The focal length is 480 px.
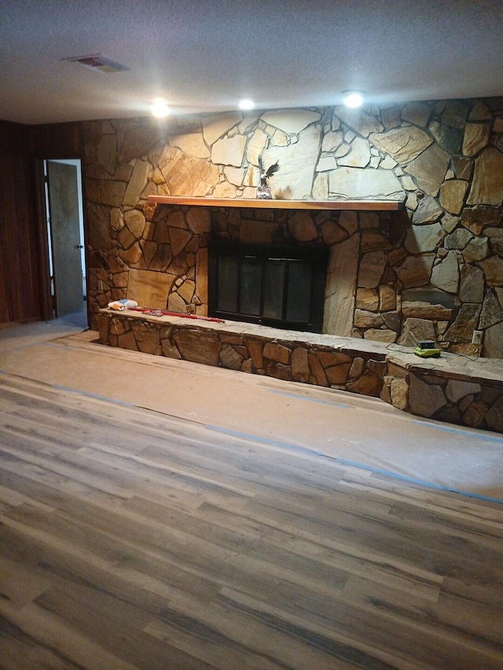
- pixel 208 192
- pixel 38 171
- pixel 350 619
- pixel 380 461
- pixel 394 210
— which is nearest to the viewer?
pixel 350 619

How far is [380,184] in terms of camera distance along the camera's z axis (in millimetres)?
3766

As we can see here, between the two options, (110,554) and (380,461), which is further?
(380,461)

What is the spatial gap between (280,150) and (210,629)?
141 inches

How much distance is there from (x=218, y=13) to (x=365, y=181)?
80.5 inches

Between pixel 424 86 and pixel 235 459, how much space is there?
2.64 metres

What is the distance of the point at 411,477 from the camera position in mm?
2529

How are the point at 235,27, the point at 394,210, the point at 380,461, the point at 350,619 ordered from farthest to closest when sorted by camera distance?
the point at 394,210 → the point at 380,461 → the point at 235,27 → the point at 350,619

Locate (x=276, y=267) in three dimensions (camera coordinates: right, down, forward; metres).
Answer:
(0.22, -0.60, 4.24)

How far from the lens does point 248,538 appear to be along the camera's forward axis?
6.59ft

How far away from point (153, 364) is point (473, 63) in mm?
3168

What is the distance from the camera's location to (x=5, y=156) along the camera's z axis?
17.1 feet

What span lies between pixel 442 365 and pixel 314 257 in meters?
1.40

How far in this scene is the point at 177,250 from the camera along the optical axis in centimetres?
475

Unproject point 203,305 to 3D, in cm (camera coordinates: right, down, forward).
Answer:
(-48, -29, 471)

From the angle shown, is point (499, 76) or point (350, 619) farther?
point (499, 76)

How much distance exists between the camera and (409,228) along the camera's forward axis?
3.72m

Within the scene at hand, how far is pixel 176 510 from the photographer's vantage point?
2.18 meters

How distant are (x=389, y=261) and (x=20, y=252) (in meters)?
4.16

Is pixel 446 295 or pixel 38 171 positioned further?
pixel 38 171

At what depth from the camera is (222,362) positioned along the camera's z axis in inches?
166

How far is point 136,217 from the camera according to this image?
4934 mm

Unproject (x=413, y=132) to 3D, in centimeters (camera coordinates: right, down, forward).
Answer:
(121, -152, 359)
